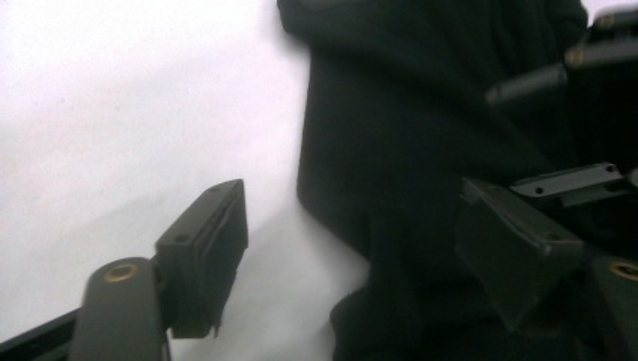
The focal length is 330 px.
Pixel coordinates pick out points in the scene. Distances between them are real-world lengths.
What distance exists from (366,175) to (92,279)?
11.1 cm

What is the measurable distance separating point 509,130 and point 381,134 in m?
0.071

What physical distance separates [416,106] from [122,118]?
14.1 cm

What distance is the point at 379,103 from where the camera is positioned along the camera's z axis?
0.171 m

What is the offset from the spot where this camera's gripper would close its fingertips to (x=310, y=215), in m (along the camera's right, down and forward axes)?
(-0.013, 0.008, 0.027)

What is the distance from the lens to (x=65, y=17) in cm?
15.2

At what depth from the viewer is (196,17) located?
0.171m

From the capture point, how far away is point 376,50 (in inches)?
6.88

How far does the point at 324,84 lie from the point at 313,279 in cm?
9.7

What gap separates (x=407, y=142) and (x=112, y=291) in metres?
0.140

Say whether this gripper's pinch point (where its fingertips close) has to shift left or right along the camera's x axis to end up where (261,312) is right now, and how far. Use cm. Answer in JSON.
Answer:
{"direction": "left", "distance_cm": 3.1}

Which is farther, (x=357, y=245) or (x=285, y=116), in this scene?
(x=285, y=116)

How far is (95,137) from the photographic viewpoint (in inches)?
5.22

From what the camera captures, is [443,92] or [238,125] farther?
[443,92]

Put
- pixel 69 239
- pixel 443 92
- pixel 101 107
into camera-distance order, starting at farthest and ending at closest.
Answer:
pixel 443 92 → pixel 101 107 → pixel 69 239

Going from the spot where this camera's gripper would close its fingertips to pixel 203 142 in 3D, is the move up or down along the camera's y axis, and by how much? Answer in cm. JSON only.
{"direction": "up", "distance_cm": 2.4}

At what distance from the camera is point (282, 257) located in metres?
0.132

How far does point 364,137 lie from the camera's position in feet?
0.532

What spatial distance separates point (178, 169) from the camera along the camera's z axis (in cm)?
13.6

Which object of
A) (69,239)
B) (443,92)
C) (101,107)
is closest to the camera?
(69,239)

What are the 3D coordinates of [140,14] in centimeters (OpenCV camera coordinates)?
(-9.0, -8.4, 16.4)

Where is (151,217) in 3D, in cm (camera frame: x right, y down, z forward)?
(-6.5, 1.4, 12.5)

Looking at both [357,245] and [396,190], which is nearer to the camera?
[357,245]

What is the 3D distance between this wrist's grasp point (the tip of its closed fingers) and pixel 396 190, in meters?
0.044

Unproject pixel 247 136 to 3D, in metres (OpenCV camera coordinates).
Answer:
(-0.033, -0.021, 0.150)

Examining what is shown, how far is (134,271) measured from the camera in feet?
0.214
